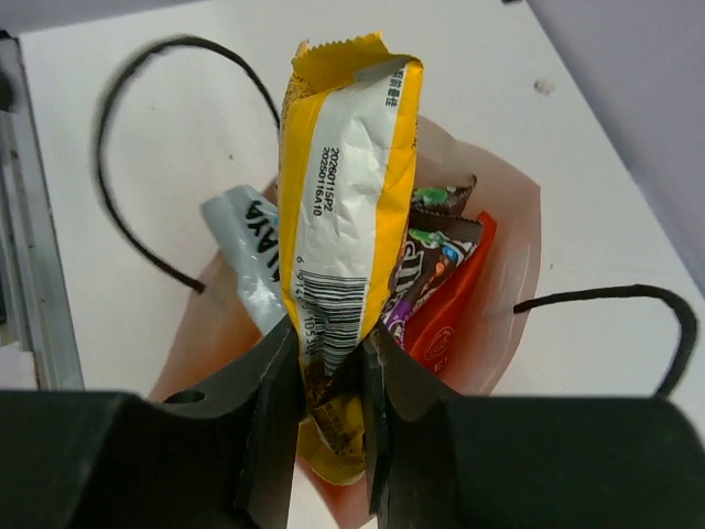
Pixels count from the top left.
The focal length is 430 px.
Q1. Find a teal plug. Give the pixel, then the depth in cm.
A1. No teal plug visible.

Q2. Work out how far point (x=530, y=158) is from the silver-blue packet seen at (x=248, y=256).
A2. 47.6 cm.

Q3. Where in the image do you see a dark brown candy packet, and how far from the camera (in cm)?
A3. (x=432, y=262), 23.8 cm

